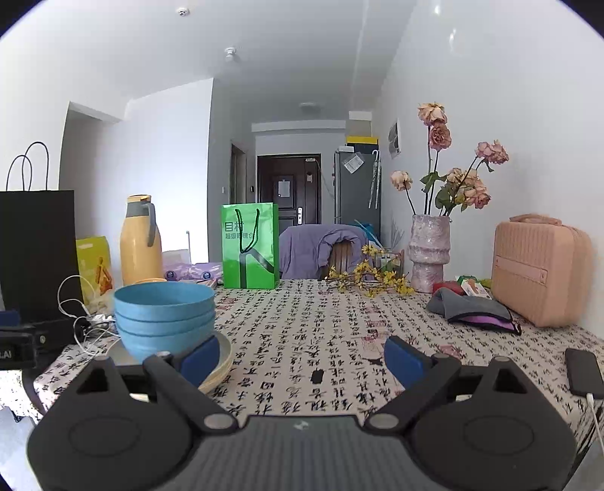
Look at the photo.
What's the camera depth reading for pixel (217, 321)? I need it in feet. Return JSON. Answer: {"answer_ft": 2.0}
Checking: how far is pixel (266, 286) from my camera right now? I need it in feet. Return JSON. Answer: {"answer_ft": 2.9}
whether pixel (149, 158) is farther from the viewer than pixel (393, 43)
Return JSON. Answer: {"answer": true}
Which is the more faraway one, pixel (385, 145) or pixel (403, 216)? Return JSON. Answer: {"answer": "pixel (385, 145)"}
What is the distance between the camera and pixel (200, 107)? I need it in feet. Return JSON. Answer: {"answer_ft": 9.0}
